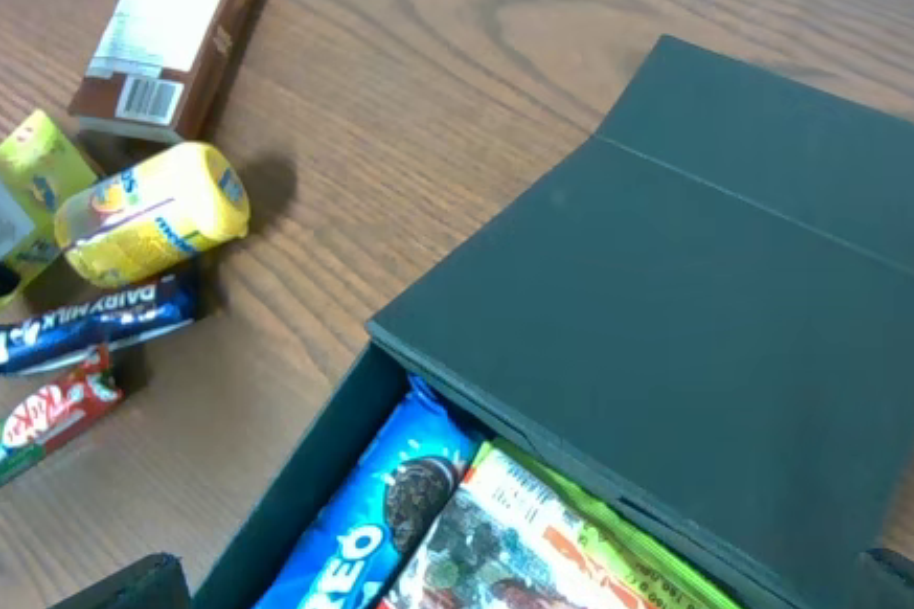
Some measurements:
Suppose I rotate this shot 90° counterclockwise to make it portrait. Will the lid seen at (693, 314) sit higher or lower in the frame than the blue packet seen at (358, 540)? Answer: Higher.
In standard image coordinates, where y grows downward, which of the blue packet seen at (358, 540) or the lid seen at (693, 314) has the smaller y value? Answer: The lid.
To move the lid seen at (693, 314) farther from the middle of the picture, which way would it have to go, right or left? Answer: Right.
